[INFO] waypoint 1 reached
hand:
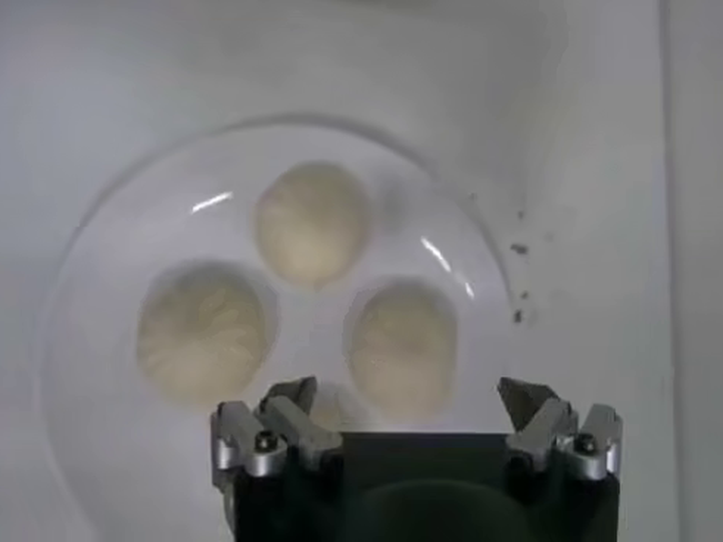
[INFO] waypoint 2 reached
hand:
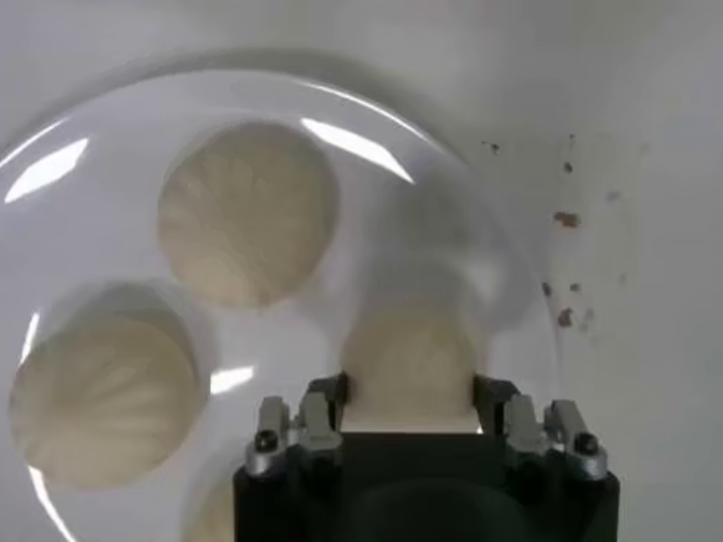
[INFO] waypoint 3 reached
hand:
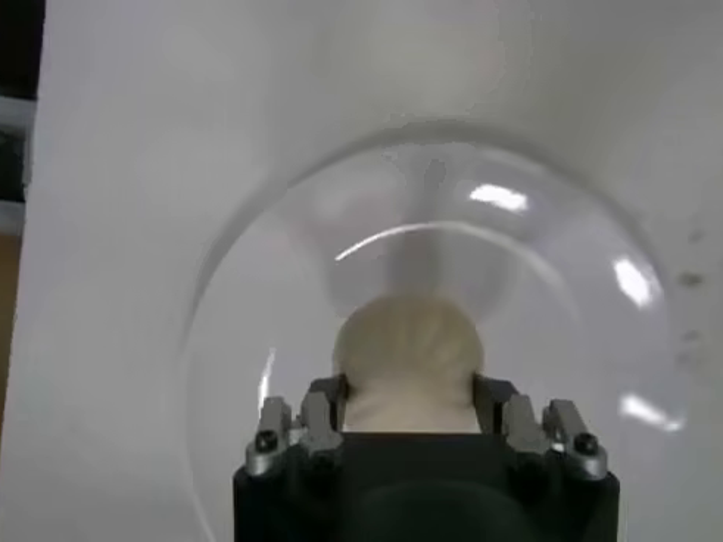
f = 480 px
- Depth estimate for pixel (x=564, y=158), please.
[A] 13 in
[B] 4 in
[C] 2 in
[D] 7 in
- A
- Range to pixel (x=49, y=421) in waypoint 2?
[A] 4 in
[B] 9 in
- B
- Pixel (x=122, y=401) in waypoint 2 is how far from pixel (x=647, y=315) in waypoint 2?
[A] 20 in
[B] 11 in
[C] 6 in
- B
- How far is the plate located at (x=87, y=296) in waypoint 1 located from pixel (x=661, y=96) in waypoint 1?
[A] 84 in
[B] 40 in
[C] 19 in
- C
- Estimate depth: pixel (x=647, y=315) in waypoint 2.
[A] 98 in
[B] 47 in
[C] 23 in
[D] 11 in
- D
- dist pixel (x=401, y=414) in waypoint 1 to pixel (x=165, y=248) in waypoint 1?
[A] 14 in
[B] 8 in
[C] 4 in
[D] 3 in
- B
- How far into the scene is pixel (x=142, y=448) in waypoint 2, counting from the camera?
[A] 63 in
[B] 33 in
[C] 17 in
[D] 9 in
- D
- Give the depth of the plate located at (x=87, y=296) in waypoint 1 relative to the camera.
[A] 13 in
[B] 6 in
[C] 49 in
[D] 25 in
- A
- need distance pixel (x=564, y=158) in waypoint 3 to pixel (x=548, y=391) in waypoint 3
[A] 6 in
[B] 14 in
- A
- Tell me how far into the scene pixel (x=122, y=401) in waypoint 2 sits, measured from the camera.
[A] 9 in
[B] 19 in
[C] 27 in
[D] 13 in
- A
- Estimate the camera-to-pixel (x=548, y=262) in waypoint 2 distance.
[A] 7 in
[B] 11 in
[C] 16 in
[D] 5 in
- B
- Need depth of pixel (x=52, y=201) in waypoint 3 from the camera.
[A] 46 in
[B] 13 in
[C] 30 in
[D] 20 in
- B
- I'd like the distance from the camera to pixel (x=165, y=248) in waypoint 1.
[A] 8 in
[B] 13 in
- B
